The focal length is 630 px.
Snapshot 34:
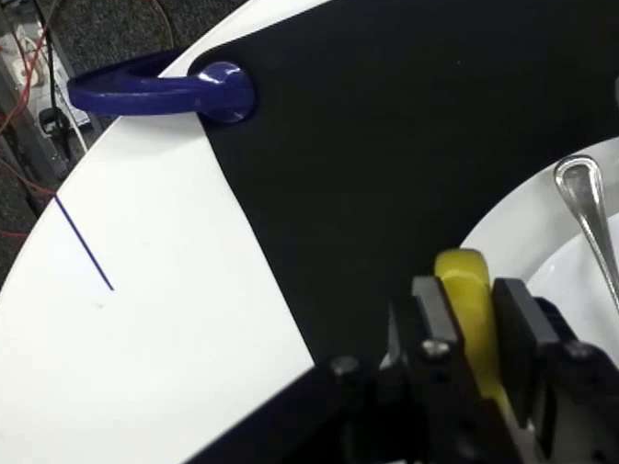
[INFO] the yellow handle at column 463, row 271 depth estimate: 16.5 cm
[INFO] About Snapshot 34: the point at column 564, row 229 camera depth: 28.9 cm
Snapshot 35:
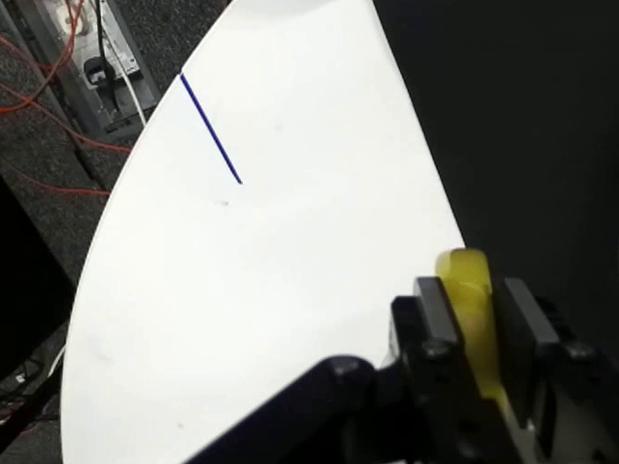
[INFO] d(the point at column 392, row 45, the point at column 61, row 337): 127.0 cm
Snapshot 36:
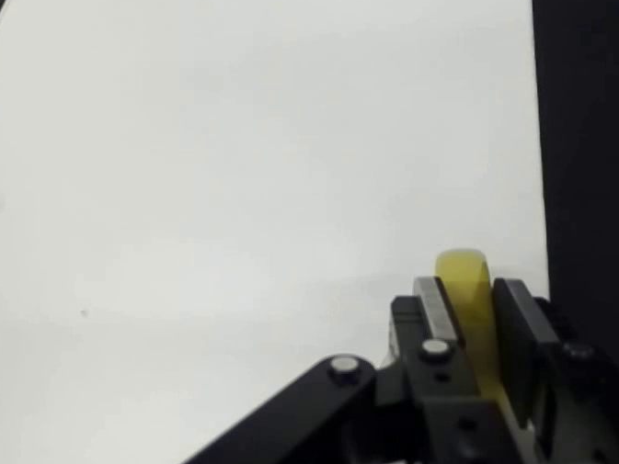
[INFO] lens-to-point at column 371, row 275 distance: 27.8 cm
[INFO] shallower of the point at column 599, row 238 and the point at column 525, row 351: the point at column 525, row 351
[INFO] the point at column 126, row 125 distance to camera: 27.7 cm
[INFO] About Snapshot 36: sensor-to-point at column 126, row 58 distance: 26.3 cm
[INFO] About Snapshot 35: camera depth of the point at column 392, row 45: 29.5 cm
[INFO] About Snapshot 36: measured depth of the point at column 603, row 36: 21.2 cm
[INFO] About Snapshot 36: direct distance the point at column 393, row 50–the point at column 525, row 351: 13.8 cm
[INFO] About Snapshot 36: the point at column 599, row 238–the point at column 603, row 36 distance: 7.7 cm
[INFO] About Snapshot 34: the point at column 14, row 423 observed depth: 46.0 cm
